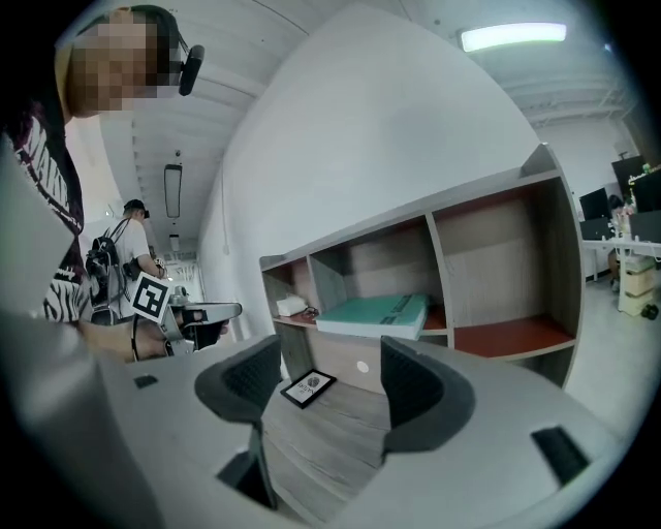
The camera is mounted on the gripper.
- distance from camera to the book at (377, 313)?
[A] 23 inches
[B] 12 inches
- [B]
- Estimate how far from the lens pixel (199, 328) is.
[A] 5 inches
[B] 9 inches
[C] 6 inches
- [B]
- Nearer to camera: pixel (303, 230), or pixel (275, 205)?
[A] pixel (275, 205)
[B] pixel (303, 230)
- [B]
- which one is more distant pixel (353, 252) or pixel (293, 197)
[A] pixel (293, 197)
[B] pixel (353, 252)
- [A]
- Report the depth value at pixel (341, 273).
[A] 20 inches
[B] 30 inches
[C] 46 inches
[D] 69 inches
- [A]
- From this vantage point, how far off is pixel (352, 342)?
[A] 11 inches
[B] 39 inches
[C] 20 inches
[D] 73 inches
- [C]
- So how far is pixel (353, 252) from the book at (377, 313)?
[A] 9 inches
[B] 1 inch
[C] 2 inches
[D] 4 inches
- [A]
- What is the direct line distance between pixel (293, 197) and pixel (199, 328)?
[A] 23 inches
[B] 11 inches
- [A]
